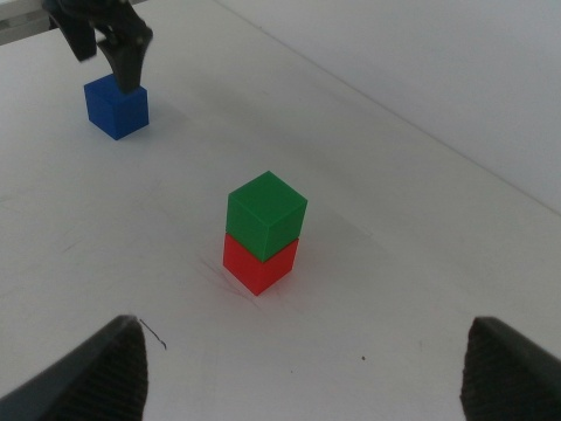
> Which would the camera see as farther away: the spot at pixel (18, 311) or the spot at pixel (541, 223)?
The spot at pixel (541, 223)
> Give the range difference of the spot at pixel (358, 89) relative to the spot at pixel (525, 246). [millimetres] A rough figure will do.
169 mm
> What's the distance from my viewpoint to the spot at pixel (504, 52)? [millimetres] A rough figure will do.
608 mm
